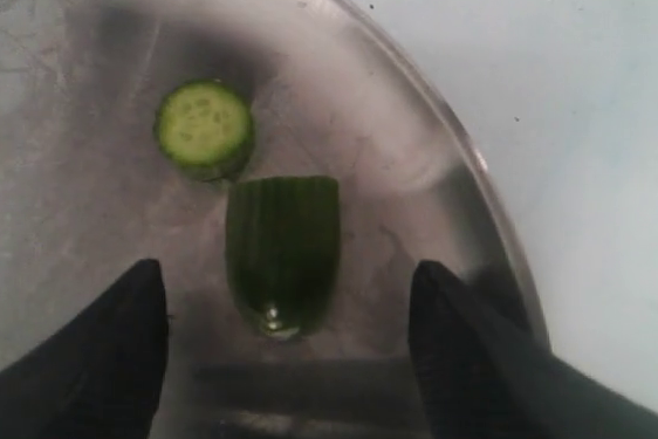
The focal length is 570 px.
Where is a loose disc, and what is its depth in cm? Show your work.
Location: (204, 127)
Edges: (170, 93), (244, 166)
Size in the image = sqrt((244 - 170)**2 + (166 - 93)**2) = 104 px
Actual size ~ 2.5 cm
Distance = focal length * actual size / size in the image = 570 * 2.5 / 104 = 13.7 cm
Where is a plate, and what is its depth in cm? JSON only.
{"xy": [27, 199], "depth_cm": 14.5}
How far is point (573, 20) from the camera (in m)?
0.15
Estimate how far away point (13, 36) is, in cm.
16.5
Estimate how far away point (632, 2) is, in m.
0.15
